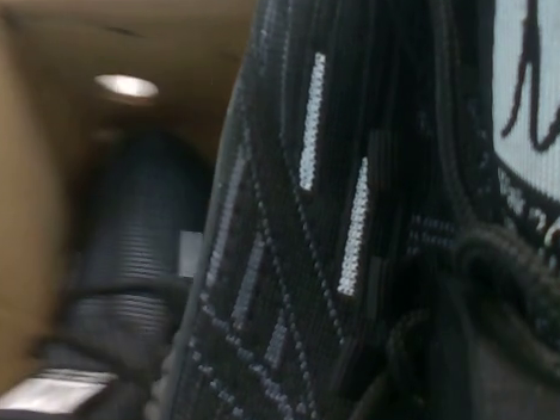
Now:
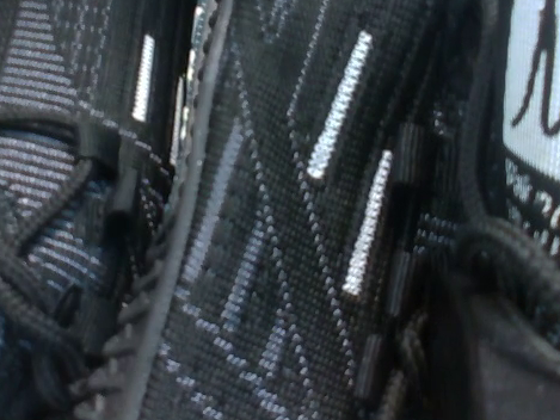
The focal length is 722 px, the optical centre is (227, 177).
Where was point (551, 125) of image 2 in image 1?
moved
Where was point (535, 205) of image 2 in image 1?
moved
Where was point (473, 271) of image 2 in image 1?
on the gripper
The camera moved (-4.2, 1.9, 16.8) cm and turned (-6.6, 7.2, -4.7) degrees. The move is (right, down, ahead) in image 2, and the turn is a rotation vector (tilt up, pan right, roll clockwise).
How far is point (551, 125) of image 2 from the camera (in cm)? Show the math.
In image 1: it moved, so can't triangulate
Depth by eye ≈ 8.8 cm
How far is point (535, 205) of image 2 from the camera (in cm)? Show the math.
In image 1: it moved, so can't triangulate
Depth by eye ≈ 9.2 cm
